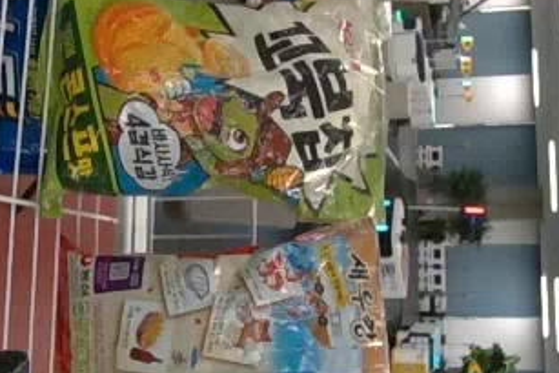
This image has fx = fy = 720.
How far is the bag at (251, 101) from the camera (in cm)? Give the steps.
Real size ≈ 21.0 cm
Edges: (54, 86), (381, 111)
Size in pixels = √((381 − 54)² + (111 − 86)²) = 328 px
Distance from the camera = focal length × real size ÷ size in pixels = 720 × 21.0 ÷ 328 = 46.1 cm
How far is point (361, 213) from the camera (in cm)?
47.7
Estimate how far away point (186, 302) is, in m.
0.410
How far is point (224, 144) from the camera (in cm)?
42.9
